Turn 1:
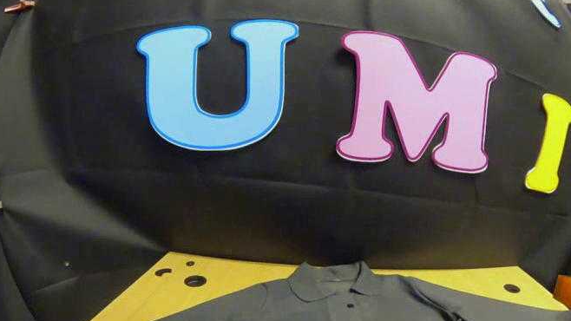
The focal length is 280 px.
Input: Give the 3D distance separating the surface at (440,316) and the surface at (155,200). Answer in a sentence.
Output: In the real scene, the surface at (440,316) and the surface at (155,200) are separated by 27.6 inches, point to point.
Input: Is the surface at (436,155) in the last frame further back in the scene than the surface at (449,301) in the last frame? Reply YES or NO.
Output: YES.
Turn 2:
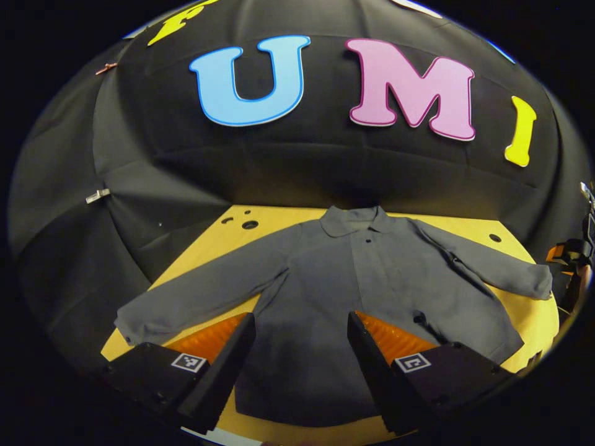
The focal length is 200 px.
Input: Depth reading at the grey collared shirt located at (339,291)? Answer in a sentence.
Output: The range from the camera to the grey collared shirt located at (339,291) is 13.3 inches.
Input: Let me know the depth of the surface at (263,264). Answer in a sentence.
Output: From the viewpoint of this photo, the surface at (263,264) is 16.4 inches away.
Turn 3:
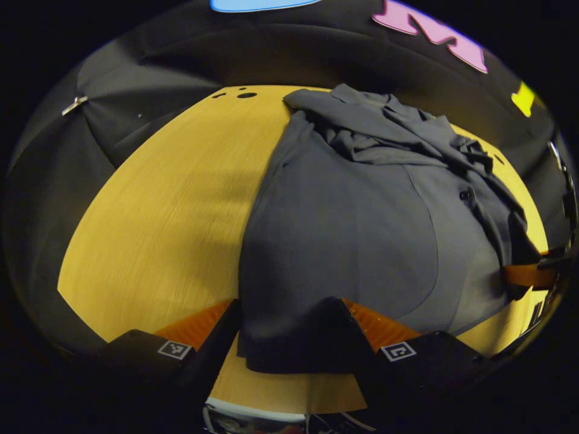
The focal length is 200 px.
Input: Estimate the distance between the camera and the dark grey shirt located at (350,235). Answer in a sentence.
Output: Judging by eye, the dark grey shirt located at (350,235) is 6.6 inches from the camera.
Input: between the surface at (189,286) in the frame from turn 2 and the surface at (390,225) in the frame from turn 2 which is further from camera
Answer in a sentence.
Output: Measured from the camera, the farther of the surface at (189,286) in the frame from turn 2 and the surface at (390,225) in the frame from turn 2 is the surface at (390,225) in the frame from turn 2.
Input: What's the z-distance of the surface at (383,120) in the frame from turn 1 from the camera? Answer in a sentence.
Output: The distance between the lens and the surface at (383,120) in the frame from turn 1 is 20.9 inches.
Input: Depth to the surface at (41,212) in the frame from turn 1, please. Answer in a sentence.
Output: Judging by eye, the surface at (41,212) in the frame from turn 1 is 20.9 inches from the camera.
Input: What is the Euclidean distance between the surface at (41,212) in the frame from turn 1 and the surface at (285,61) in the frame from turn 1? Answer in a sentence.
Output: The distance separating the surface at (41,212) in the frame from turn 1 and the surface at (285,61) in the frame from turn 1 is roughly 29.5 inches.
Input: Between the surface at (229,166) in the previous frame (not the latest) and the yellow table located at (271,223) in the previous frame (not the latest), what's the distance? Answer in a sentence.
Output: A string stretched from the surface at (229,166) in the previous frame (not the latest) to the yellow table located at (271,223) in the previous frame (not the latest) would measure 9.8 inches.
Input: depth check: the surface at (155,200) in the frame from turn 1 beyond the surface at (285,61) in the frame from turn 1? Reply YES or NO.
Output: YES.
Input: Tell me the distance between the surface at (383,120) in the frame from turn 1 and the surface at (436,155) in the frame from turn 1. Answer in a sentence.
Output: Taking depth into account, the surface at (383,120) in the frame from turn 1 and the surface at (436,155) in the frame from turn 1 are 5.8 inches apart.
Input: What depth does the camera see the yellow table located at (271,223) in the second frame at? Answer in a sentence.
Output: From where the picture was taken, the yellow table located at (271,223) in the second frame is about 24.1 inches away.
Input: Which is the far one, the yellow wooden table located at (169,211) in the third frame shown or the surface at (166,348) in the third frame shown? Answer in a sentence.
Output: Between the surface at (166,348) in the third frame shown and the yellow wooden table located at (169,211) in the third frame shown, the one that lies farther from the camera is the yellow wooden table located at (169,211) in the third frame shown.
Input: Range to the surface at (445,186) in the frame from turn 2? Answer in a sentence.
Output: In camera coordinates, the surface at (445,186) in the frame from turn 2 has a depth of 19.1 inches.
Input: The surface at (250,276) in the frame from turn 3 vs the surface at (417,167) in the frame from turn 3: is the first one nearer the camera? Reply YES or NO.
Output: YES.
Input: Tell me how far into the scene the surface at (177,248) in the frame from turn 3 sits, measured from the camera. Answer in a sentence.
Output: Judging by eye, the surface at (177,248) in the frame from turn 3 is 6.4 inches from the camera.
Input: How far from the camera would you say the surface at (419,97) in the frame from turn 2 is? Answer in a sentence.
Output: In camera coordinates, the surface at (419,97) in the frame from turn 2 has a depth of 12.5 inches.
